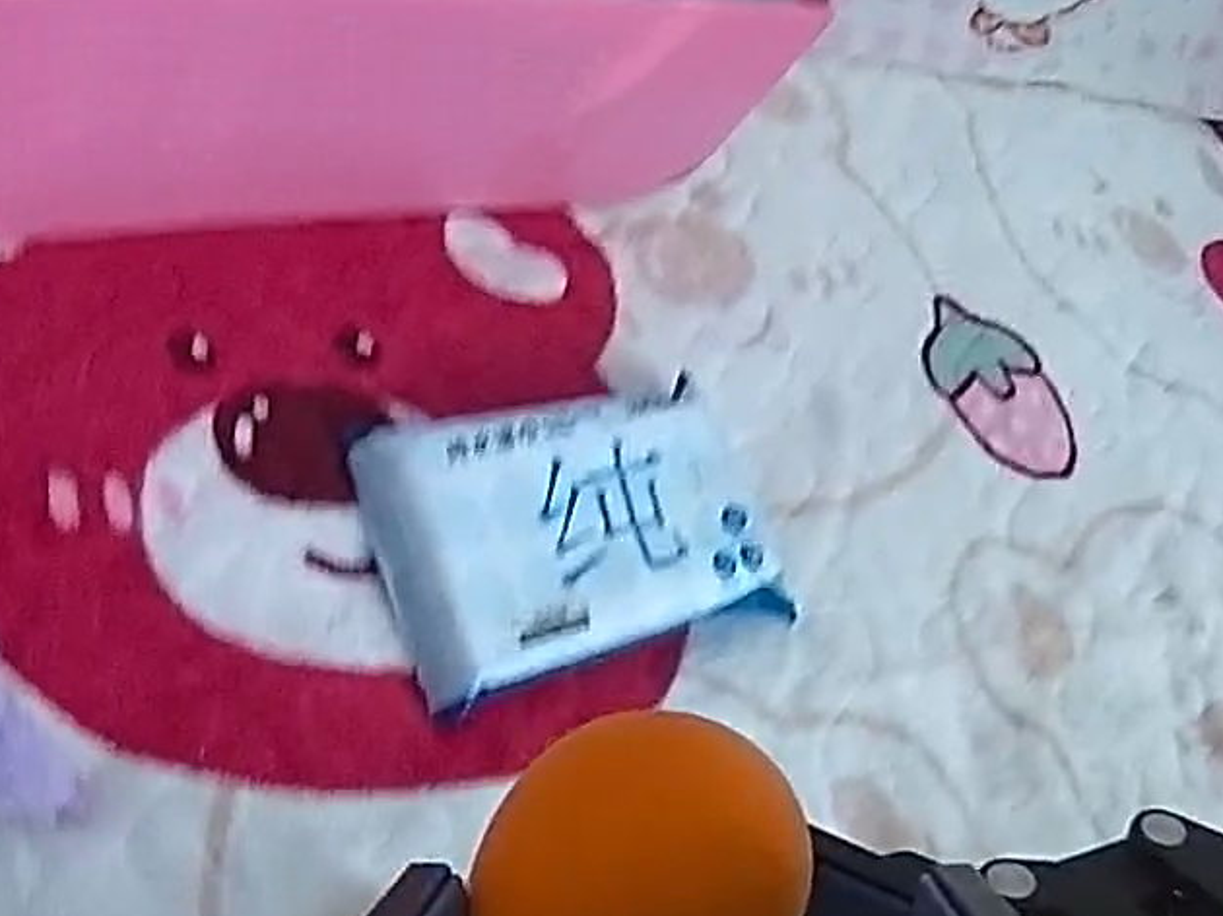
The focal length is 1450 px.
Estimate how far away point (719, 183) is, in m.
0.526
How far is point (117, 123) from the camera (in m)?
0.348
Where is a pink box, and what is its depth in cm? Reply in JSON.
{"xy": [284, 101], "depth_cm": 36.7}
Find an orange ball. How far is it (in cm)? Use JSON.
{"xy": [633, 878], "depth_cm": 15.0}
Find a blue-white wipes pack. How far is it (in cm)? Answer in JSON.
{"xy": [565, 548], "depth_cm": 40.6}
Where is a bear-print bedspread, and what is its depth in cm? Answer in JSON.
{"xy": [1060, 606], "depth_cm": 51.5}
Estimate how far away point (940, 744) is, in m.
0.461
